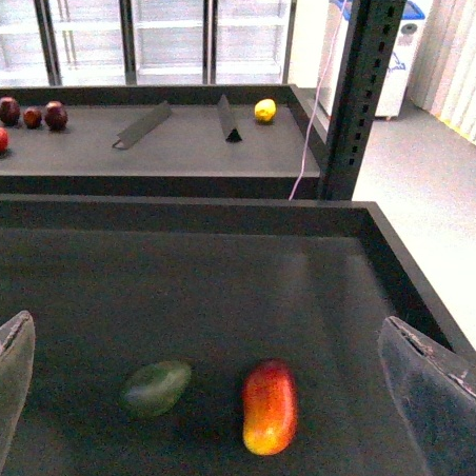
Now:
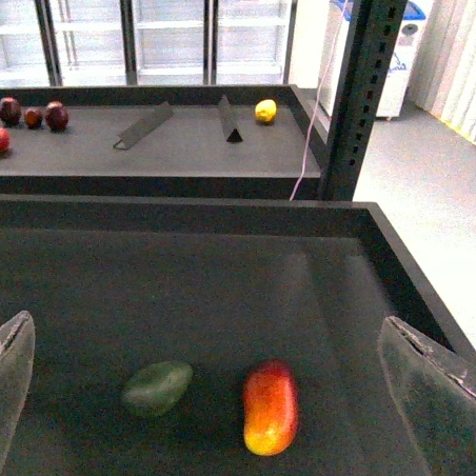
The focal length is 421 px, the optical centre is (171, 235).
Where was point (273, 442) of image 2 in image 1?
[272, 442]
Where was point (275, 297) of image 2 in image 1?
[274, 297]
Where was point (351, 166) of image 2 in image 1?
[350, 166]
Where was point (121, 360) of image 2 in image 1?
[120, 360]
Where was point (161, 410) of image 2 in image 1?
[160, 409]
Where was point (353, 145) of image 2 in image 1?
[352, 145]
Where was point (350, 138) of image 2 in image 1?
[349, 137]
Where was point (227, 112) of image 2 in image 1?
[227, 111]
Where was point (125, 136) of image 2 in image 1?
[125, 135]
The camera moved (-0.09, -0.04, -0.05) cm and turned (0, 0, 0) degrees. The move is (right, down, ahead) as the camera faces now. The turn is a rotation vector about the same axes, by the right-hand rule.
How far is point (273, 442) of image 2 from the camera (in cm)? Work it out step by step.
Same point in image 1: (272, 442)
Lens distortion: small
With the camera's turn undone = (272, 442) rotated by (0, 0, 0) degrees = (272, 442)
Parallax in x = 272 - 273 = -1 px, too small to triangulate
Depth: about 45.3 cm
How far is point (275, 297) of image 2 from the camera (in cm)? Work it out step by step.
Same point in image 1: (274, 297)
Lens distortion: small
With the camera's turn undone = (274, 297) rotated by (0, 0, 0) degrees = (274, 297)
Parallax in x = 274 - 275 = -1 px, too small to triangulate
Depth: about 69.7 cm
